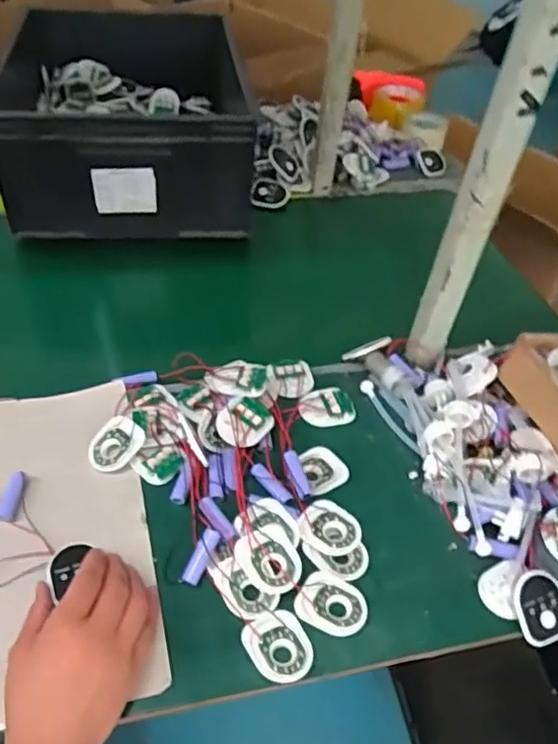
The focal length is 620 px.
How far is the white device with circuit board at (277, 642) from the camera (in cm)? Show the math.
Opposite edges: (259, 614), (299, 681)
Real size ≈ 6.2 cm
Apparent size = √((299 − 259)² + (681 − 614)²) = 78 px
Depth = focal length × real size ÷ apparent size = 620 × 6.2 ÷ 78 = 49.3 cm
